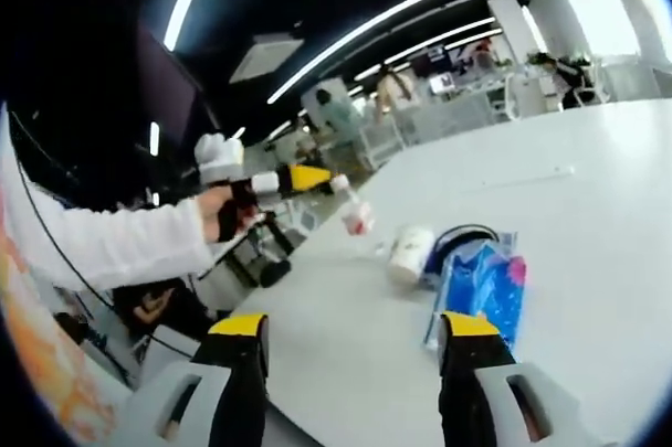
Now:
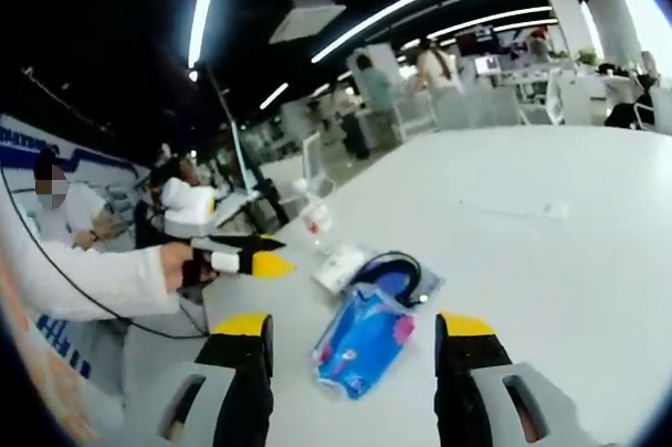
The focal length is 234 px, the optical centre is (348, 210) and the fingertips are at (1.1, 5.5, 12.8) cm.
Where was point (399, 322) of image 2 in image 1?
[512, 267]
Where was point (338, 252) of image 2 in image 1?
[410, 233]
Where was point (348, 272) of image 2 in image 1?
[425, 251]
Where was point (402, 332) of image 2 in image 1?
[519, 275]
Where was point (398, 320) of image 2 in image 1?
[509, 266]
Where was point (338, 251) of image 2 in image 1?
[410, 232]
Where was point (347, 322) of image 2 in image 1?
[463, 288]
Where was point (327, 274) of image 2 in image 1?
[408, 257]
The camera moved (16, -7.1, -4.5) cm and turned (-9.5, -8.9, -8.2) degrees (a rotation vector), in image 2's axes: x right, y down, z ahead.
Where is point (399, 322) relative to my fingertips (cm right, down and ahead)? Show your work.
In image 1: (512, 267)
Lens distortion: too large to triangulate
Depth by eye ≈ 24.9 cm
Right of the camera ≈ 6.0 cm
Down from the camera ≈ 13.3 cm
Offset = (right, down, depth) - fingertips = (6.0, 13.3, 24.9) - (1.1, 5.5, 12.8) = (4.9, 7.8, 12.1) cm
If I closed now, would that point be between the fingertips? no
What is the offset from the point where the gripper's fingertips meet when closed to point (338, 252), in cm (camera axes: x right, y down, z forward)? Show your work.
In image 1: (410, 233)
Lens distortion: small
With the camera's turn undone = (410, 233) rotated by (9.5, 8.9, 8.2) degrees = (449, 206)
Parallax in x = 449 - 338 = 111 px
Pixels from centre = 449 - 348 = 101 px
Depth = (focal length · move right - pixels from centre · move ahead) / parallax = (234 · 16 - 101 · (-4.5)) / 111 = (3744 - (-454.5)) / 111 = 4198.5 / 111 = 37.8 cm
Right of the camera = (x - centre x) · depth / focal length = (338 - 348) · 37.8 / 234 = -1.6 cm
Down from the camera = (y - centre y) · depth / focal length = (252 - 210) · 37.8 / 234 = 6.8 cm
Offset = (right, down, depth) - fingertips = (-1.6, 6.8, 37.8) - (1.1, 5.5, 12.8) = (-2.7, 1.3, 25.0) cm
If I closed now, would that point be between the fingertips? no
